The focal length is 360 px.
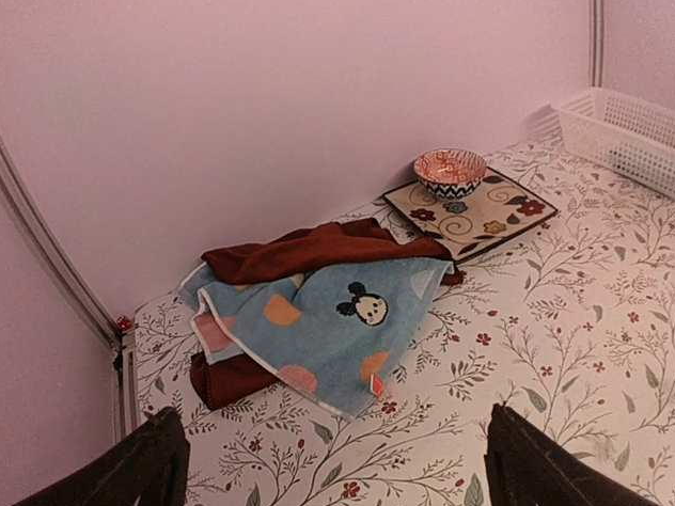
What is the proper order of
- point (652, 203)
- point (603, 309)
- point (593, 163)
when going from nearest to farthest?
point (603, 309) → point (652, 203) → point (593, 163)

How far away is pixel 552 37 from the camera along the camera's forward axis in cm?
60.1

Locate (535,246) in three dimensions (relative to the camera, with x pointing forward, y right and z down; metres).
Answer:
(0.459, 0.277, -0.009)

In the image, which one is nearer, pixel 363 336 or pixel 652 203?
pixel 363 336

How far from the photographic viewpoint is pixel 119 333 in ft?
1.663

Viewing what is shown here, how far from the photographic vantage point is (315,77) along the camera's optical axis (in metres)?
0.469

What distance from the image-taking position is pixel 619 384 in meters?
0.278

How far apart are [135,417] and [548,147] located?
0.875m

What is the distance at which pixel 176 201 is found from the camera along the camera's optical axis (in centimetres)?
47.2

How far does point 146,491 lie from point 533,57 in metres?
0.846

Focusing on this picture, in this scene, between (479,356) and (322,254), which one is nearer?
(479,356)

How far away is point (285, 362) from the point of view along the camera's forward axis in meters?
0.378

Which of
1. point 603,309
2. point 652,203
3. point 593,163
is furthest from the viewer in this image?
point 593,163

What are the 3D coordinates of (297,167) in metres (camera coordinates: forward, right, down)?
(0.527, -0.059, -0.127)

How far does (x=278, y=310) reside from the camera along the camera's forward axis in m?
0.404

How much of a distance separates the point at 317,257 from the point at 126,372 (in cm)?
31.9

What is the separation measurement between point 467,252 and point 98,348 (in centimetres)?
55.1

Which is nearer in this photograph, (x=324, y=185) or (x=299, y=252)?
(x=299, y=252)

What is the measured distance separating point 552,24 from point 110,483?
91.2 cm

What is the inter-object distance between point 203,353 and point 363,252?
23.1cm

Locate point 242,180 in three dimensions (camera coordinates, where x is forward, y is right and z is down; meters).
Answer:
(0.502, -0.135, -0.103)

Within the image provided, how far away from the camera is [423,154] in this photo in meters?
0.611

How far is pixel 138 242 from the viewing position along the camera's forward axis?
47.4cm
